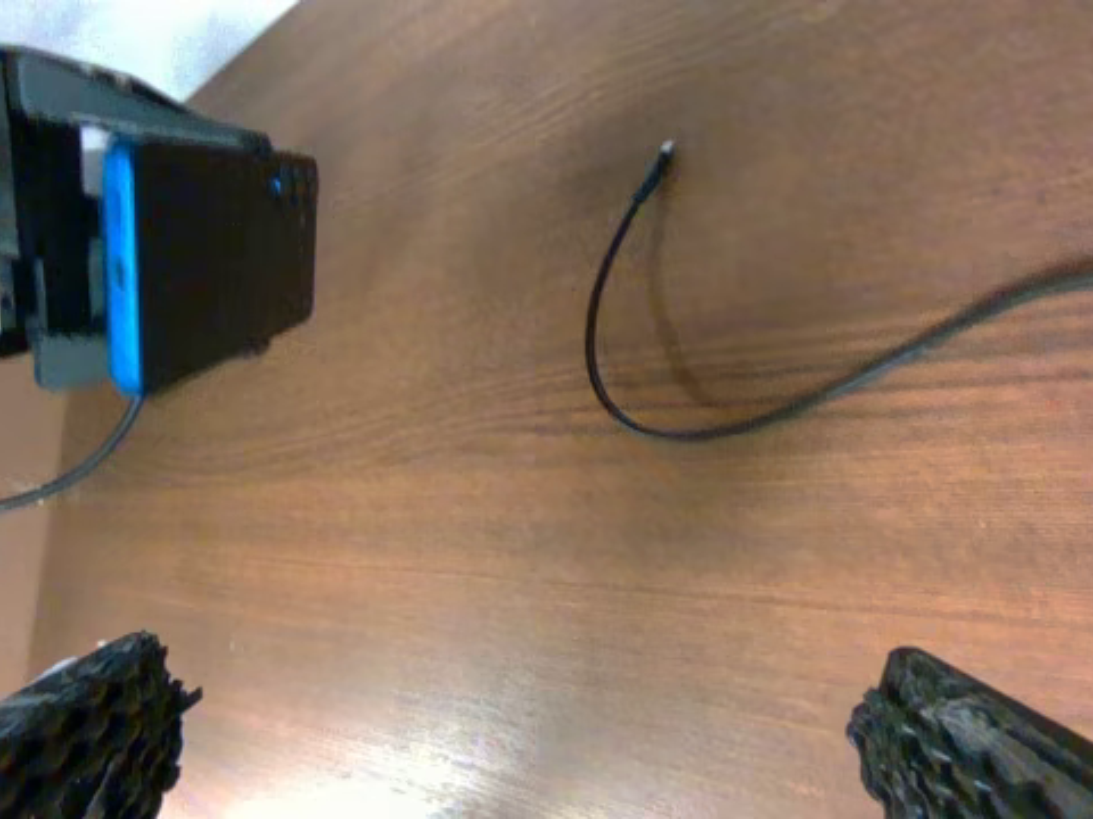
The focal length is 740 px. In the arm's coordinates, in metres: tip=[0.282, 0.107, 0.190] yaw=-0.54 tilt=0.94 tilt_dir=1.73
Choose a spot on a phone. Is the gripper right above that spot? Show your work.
Phone: at (208, 214)
Spot straight below the gripper: (937, 623)
Gap right in the picture: about -0.156 m
Gap up in the picture: about 0.128 m
Picture right, in the arm's axes = (cos(yaw), sin(yaw)) = (cos(-0.54), sin(-0.54)) = (0.858, -0.514)
Picture up, in the arm's axes = (-sin(yaw), cos(yaw)) = (0.514, 0.858)
Move = gap right * picture right + gap up * picture up = -0.156 * (0.858, -0.514) + 0.128 * (0.514, 0.858) = (-0.068, 0.190) m
Goal = tip + move = (0.282, 0.107) + (-0.068, 0.190) = (0.214, 0.297) m
Length of the move = sqrt((-0.068)^2 + 0.190^2) = 0.202 m
Lined up (within 0.02 m)? 0.202 >= 0.02, so no
